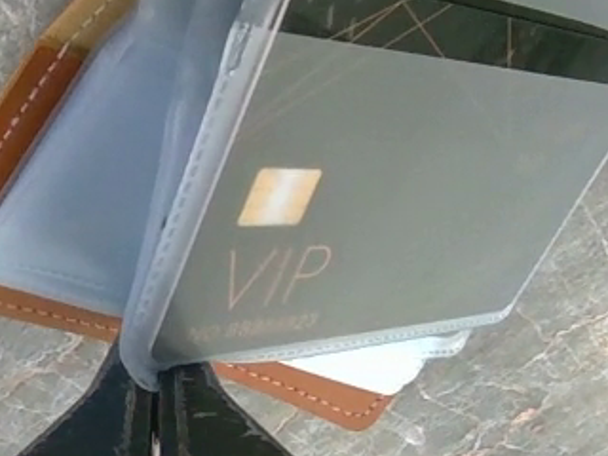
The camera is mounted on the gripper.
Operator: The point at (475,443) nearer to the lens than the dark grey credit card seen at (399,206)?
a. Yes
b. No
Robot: b
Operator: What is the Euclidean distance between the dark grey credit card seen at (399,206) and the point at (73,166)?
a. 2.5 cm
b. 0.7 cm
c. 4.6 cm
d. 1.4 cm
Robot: c
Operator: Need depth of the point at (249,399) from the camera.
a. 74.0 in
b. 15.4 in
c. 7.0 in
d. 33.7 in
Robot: c
